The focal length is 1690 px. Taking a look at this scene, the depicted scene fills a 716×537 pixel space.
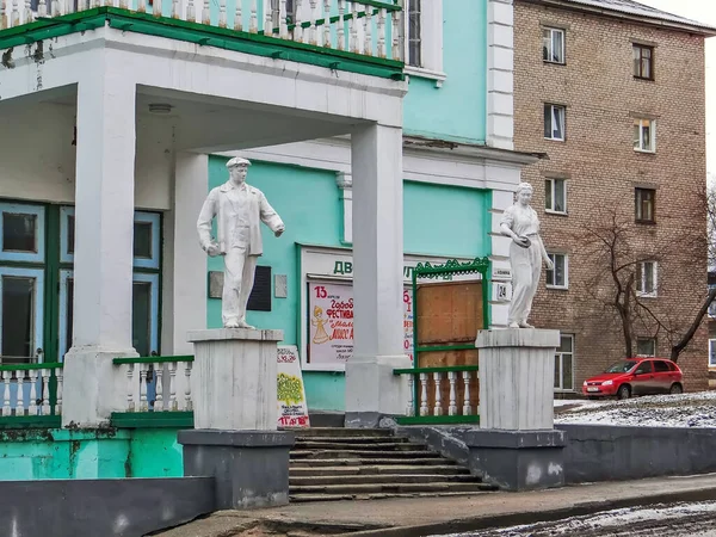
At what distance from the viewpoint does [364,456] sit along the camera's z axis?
18.2m

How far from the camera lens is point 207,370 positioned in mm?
15656

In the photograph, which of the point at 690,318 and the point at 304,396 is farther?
the point at 690,318

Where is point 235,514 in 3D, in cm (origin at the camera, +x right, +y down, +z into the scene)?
(-109, 219, 1503)

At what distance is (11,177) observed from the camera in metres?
20.8

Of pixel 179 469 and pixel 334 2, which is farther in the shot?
pixel 334 2

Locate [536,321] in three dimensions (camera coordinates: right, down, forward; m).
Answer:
(5.67, 1.69, 53.66)

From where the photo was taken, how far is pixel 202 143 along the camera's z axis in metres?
22.0

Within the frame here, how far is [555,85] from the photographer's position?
55531 mm

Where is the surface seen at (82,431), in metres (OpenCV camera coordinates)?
(-2.86, 1.69, 17.56)

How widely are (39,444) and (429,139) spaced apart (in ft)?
30.0

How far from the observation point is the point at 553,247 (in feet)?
181

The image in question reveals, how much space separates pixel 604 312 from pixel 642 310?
2.40m

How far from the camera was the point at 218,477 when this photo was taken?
50.8 feet

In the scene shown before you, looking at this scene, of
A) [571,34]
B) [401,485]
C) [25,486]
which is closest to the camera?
[25,486]

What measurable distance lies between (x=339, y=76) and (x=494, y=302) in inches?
269

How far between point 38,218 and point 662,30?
40451 mm

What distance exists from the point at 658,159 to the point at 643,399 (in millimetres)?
31379

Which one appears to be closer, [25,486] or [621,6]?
[25,486]

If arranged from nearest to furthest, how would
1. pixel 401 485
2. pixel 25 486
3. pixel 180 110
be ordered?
pixel 25 486
pixel 401 485
pixel 180 110

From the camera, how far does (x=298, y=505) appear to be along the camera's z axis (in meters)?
15.8

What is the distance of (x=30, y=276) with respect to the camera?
21125mm

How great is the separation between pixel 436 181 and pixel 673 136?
1391 inches
